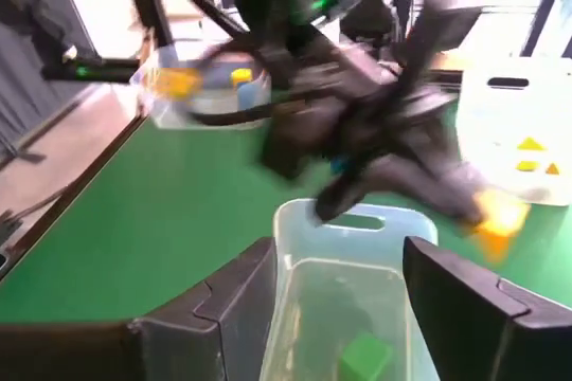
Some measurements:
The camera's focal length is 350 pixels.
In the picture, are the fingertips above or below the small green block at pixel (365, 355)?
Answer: The fingertips appear above the small green block at pixel (365, 355) in the picture.
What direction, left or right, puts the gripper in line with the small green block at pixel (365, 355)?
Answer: Right for the small green block at pixel (365, 355).
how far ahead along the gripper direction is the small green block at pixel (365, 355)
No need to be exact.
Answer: Something like 4 inches.
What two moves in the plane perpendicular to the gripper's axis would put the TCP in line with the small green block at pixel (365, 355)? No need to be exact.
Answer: Shift 1 inch to the right and 6 inches down.
